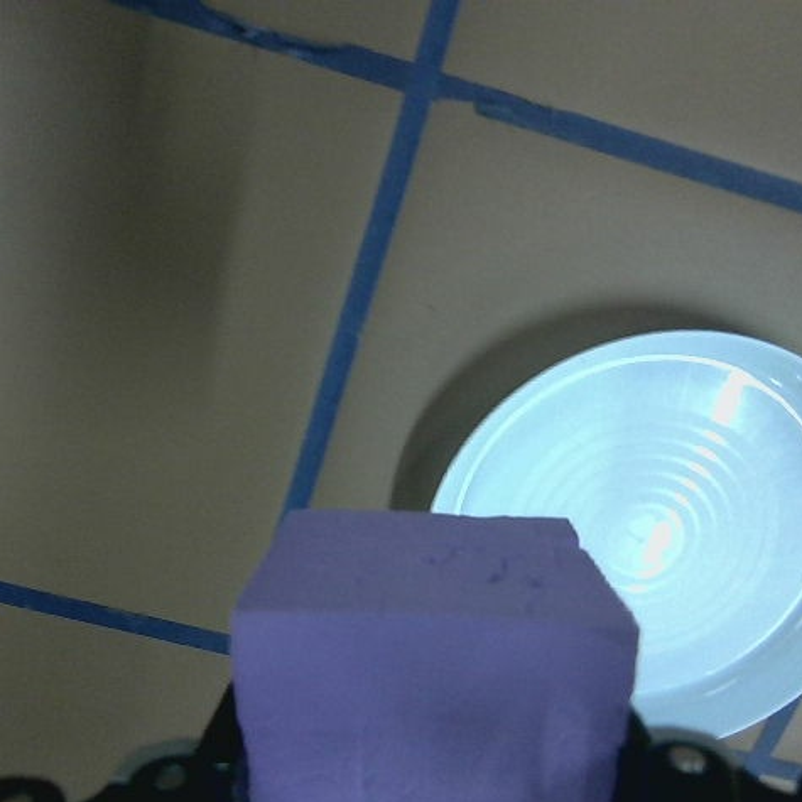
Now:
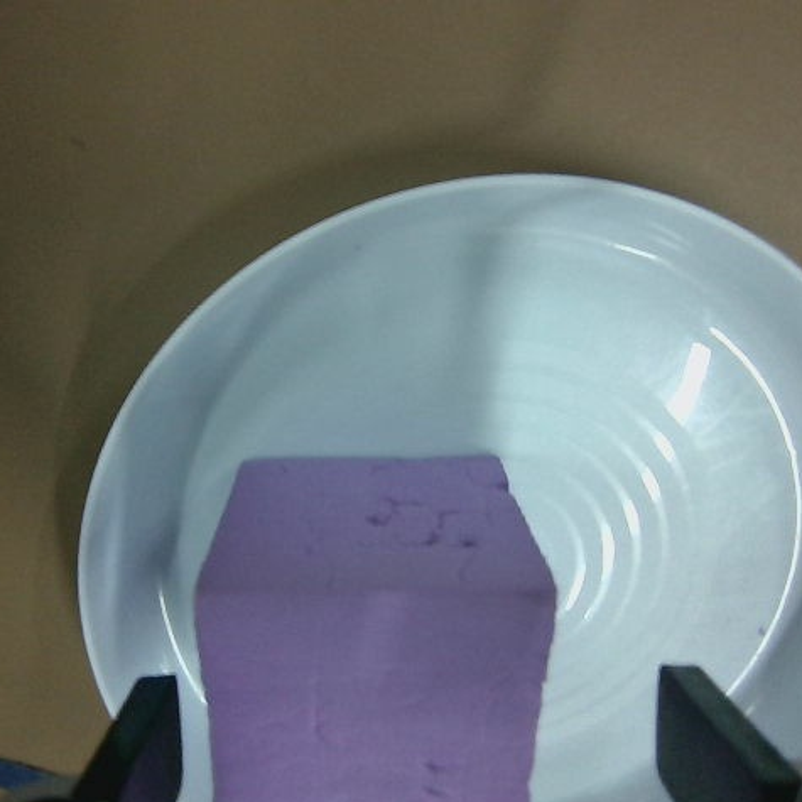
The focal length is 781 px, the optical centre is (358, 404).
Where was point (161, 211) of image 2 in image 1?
[472, 342]
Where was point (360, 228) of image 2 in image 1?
[590, 353]
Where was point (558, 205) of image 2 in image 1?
[698, 340]
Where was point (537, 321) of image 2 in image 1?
[681, 399]
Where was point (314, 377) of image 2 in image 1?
[553, 432]
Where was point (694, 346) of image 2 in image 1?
[769, 412]
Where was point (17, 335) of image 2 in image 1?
[383, 410]
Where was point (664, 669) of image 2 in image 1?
on the gripper
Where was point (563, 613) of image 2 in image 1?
[688, 568]
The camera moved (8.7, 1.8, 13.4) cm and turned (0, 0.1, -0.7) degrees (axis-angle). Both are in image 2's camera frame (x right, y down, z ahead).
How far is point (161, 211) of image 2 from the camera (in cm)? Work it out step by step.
In image 1: (472, 342)
Lens distortion: small
With the camera's turn undone = (472, 342) rotated by (0, -0.1, 0.7) degrees = (471, 343)
Disparity in x = 471 - 161 = 310 px
Pixels from centre = 471 - 358 = 113 px
Depth = (focal length × move right - pixels from centre × move ahead) / disparity = (781 × 8.7 - 113 × 13.4) / 310 = (6794.7 - 1514.2) / 310 = 5280.5 / 310 = 17.0 cm
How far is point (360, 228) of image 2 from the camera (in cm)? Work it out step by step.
In image 1: (590, 353)
Lens distortion: small
With the camera's turn undone = (590, 353) rotated by (0, -0.1, 0.7) degrees = (589, 356)
Disparity in x = 589 - 360 = 229 px
Pixels from centre = 589 - 358 = 231 px
Depth = (focal length × move right - pixels from centre × move ahead) / disparity = (781 × 8.7 - 231 × 13.4) / 229 = (6794.7 - 3095.4) / 229 = 3699.3 / 229 = 16.2 cm
